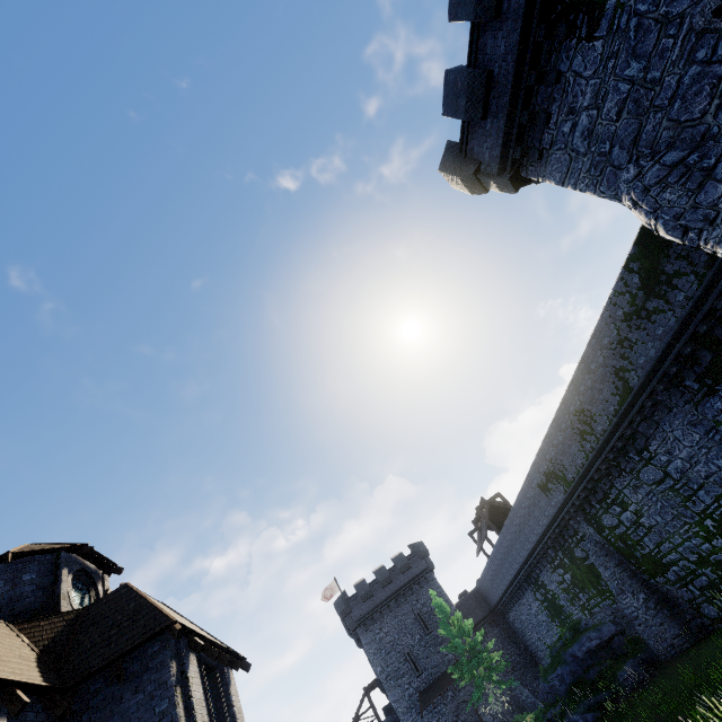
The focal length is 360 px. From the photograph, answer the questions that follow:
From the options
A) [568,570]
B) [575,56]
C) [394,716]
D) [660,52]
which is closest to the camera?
[660,52]

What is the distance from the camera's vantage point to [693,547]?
16.4m

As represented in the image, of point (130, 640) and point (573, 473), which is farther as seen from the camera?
point (573, 473)

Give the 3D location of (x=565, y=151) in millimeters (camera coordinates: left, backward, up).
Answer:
(-6341, -11180, 6481)

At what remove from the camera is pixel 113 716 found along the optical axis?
32.5 ft

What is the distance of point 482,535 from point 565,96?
35.5 m

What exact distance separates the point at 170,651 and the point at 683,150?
64.3 feet

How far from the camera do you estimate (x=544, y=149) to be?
38.4ft

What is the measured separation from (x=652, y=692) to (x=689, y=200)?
2089 cm

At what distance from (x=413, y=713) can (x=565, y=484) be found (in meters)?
27.9

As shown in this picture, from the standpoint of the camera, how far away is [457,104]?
12664mm

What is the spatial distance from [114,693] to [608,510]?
22756 mm

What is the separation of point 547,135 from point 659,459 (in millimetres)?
14403

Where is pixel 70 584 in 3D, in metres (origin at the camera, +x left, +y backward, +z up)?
(11.49, -14.27, -8.85)

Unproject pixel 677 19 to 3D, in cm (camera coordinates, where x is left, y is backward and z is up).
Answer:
(-703, -802, 758)

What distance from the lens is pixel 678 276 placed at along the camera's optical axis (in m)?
12.2

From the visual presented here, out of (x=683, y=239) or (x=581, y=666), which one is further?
(x=581, y=666)

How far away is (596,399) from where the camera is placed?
17.0 metres

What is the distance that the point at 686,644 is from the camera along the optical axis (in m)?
17.5

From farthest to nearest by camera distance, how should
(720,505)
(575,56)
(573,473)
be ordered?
(573,473)
(720,505)
(575,56)

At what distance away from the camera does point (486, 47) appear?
37.7ft

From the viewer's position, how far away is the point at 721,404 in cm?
1252

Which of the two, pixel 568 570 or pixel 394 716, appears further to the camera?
pixel 394 716
